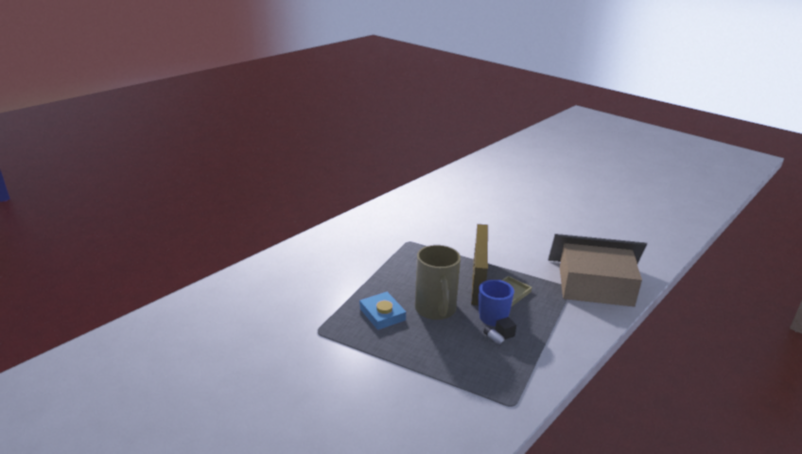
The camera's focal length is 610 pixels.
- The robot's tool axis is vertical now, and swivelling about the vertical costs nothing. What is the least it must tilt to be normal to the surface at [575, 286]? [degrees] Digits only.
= 90
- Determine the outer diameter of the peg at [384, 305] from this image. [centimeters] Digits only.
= 2.7
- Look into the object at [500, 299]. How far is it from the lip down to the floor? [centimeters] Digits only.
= 5.3
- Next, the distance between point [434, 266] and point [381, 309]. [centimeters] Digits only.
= 12.6
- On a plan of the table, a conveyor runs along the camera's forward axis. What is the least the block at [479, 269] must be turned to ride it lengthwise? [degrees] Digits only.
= 7
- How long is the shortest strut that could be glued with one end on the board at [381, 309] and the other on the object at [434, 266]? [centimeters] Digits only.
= 2.8
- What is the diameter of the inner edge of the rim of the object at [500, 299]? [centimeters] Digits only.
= 4.9
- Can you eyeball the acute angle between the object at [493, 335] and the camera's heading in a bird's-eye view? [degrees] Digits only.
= 34
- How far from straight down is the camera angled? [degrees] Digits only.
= 60
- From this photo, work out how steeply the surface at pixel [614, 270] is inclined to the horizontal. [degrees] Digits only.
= 0
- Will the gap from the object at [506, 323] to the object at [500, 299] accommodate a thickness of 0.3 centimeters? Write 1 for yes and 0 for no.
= 1
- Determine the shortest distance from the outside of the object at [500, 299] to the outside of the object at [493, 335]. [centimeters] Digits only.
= 1.8
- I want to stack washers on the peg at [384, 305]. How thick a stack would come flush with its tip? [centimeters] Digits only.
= 0.8
